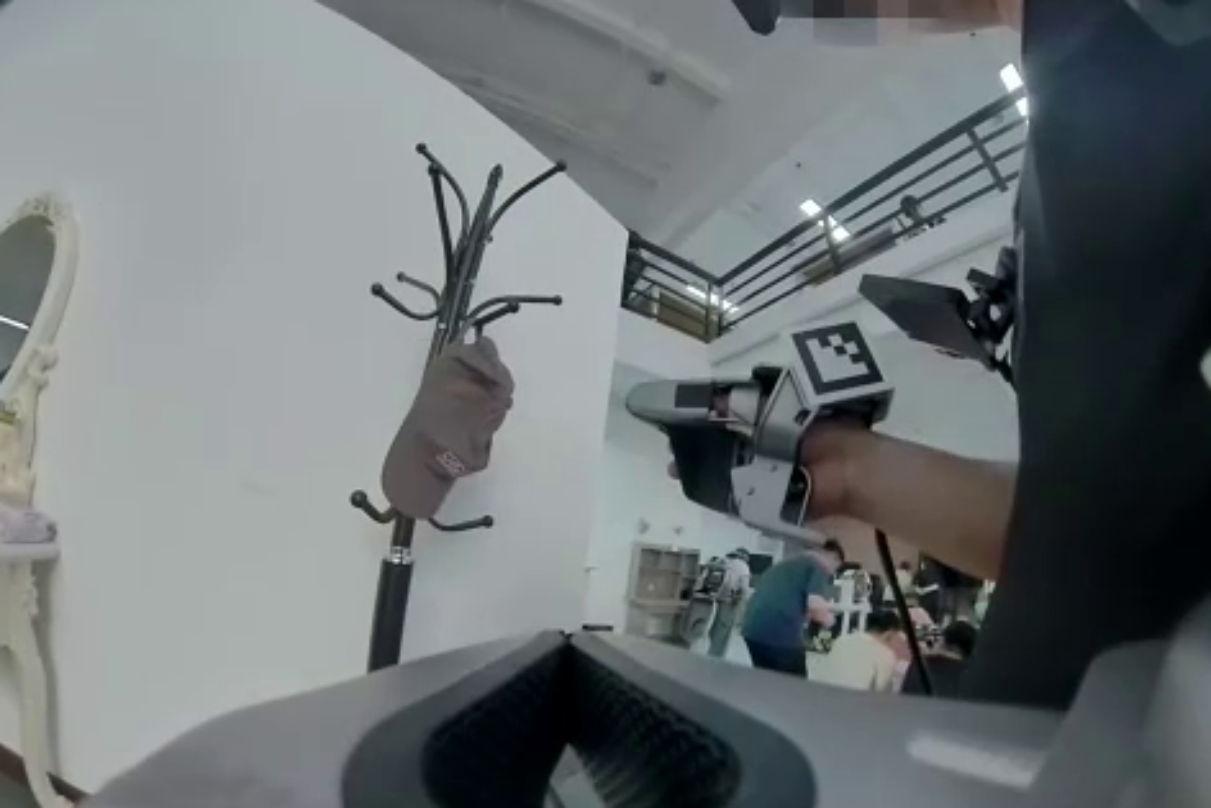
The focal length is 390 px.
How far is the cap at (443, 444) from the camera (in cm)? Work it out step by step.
Actual size ≈ 26.9 cm
Edge pixels: (410, 514), (491, 345)
Size in pixels = √((491 - 410)² + (514 - 345)²) = 187 px
Depth = focal length · actual size / size in pixels = 390 · 26.9 / 187 = 56.1 cm
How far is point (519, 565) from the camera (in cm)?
87.0
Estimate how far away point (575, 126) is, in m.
4.429
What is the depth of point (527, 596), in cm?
86.4
